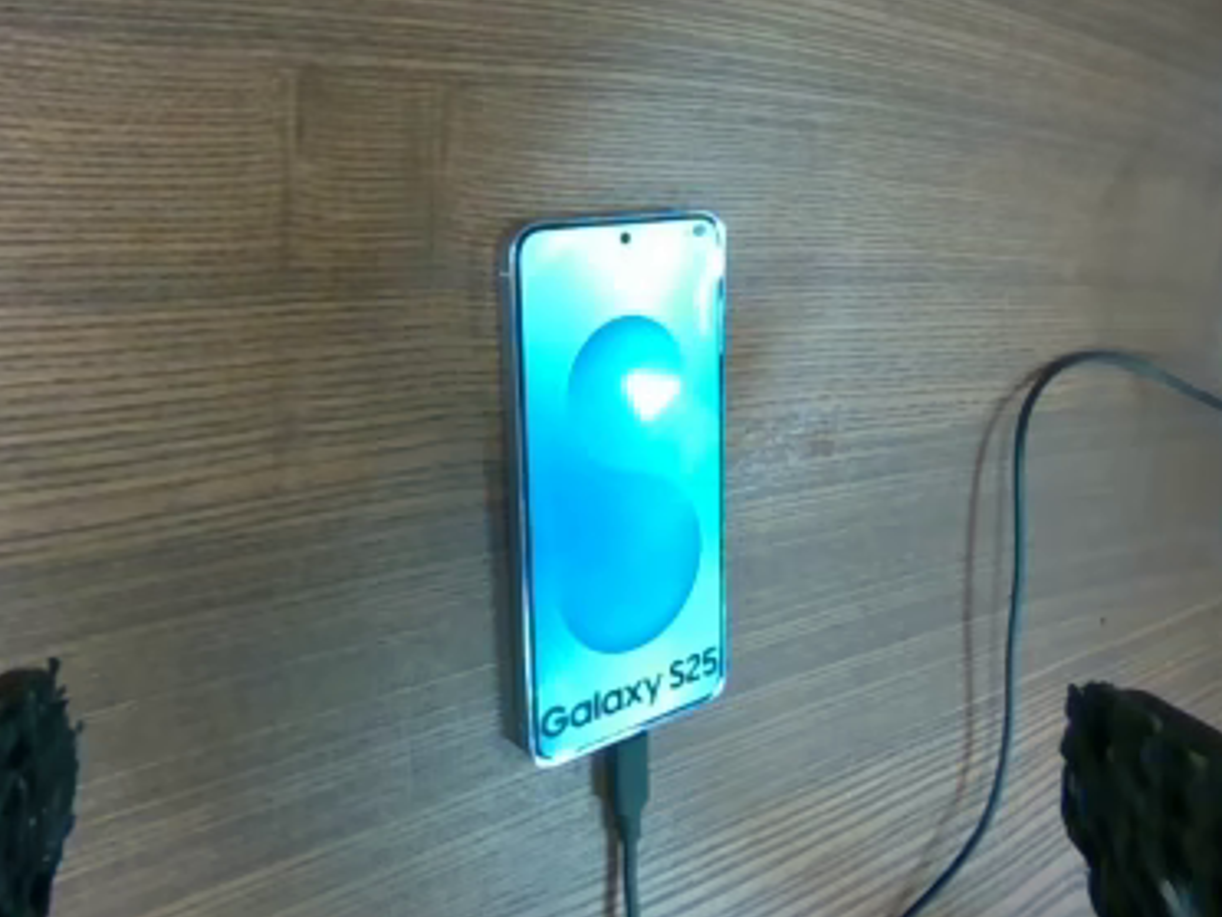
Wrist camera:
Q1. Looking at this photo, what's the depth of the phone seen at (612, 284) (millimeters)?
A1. 276 mm or so.

